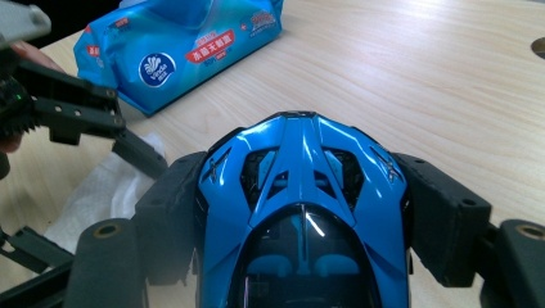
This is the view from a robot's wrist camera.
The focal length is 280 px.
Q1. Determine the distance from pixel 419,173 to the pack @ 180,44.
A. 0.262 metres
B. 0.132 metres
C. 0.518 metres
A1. A

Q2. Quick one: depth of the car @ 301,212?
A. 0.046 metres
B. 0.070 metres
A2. B

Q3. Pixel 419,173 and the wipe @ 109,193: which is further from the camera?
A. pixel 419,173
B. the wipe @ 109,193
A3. B

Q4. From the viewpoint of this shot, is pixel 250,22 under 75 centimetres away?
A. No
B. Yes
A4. B

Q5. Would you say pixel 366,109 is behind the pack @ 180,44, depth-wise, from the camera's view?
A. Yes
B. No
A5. B

